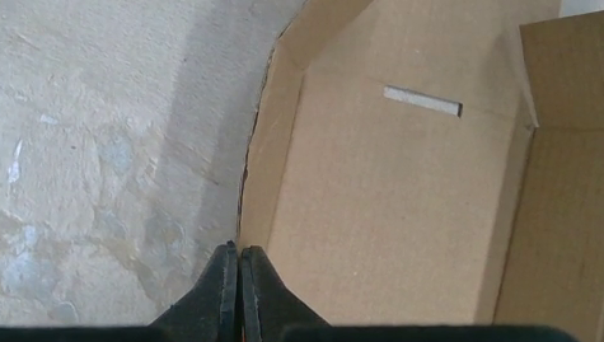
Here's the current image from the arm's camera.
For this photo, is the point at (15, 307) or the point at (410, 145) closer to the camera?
I'd say the point at (15, 307).
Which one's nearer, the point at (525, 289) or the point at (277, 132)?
the point at (277, 132)
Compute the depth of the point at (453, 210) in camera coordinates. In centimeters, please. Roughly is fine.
It's about 20 cm away.
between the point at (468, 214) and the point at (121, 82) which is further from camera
It would be the point at (468, 214).
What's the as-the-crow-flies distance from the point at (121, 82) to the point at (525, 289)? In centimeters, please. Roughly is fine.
15 cm
